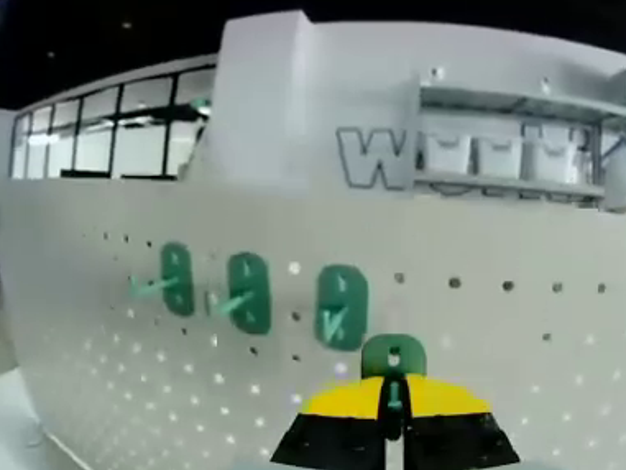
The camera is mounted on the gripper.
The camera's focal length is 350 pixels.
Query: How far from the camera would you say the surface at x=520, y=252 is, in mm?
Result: Approximately 138 mm.
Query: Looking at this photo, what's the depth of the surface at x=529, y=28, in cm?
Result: 200.3 cm from the camera.
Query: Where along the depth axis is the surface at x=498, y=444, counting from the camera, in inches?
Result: 2.4 in or so.
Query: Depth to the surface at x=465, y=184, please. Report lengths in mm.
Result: Depth: 2114 mm.
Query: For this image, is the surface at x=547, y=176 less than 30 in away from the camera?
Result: no
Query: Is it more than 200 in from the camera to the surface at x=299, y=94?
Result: no
